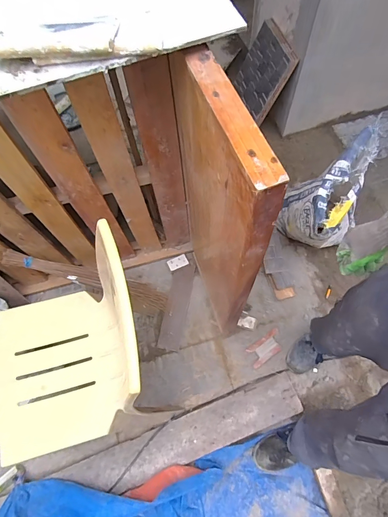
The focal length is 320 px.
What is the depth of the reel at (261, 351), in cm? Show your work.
Opposite edges: (246, 352), (277, 329)
Real span: about 14.7 cm
Span in the image = sqrt((277 - 246)^2 + (352 - 329)^2) = 39 px
Depth = focal length * real span / span in the image = 320 * 14.7 / 39 = 120.6 cm
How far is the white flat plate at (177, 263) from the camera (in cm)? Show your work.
Opposite edges: (168, 267), (187, 258)
Real span: about 9.1 cm
Span in the image = sqrt((187 - 168)^2 + (267 - 258)^2) = 21 px
Depth = focal length * real span / span in the image = 320 * 9.1 / 21 = 138.7 cm
